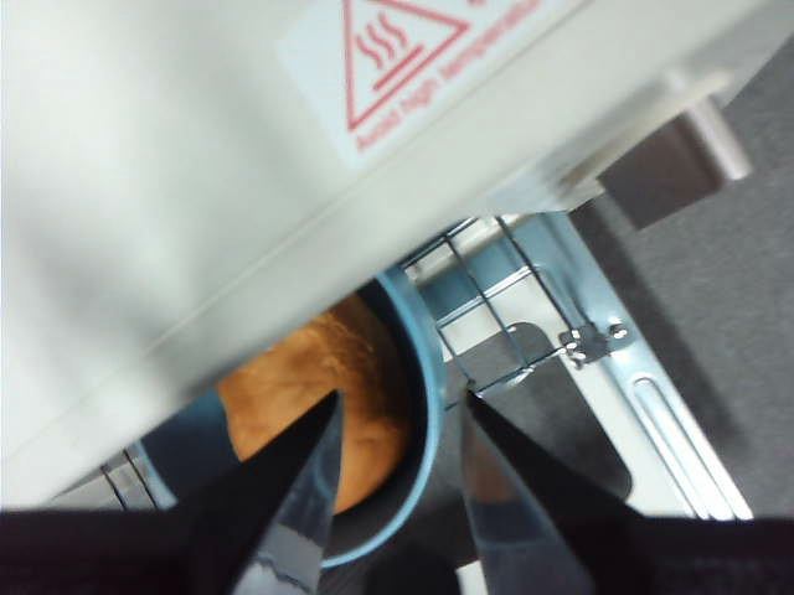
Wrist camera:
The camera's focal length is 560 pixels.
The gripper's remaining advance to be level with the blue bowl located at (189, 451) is 6.3 centimetres.
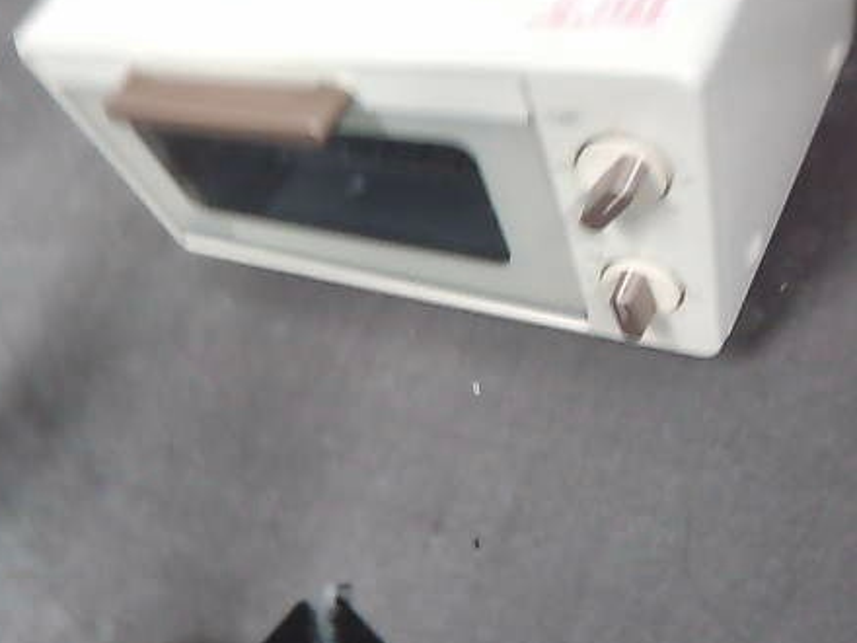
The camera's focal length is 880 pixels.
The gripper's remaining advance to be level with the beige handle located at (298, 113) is 27.8 centimetres.
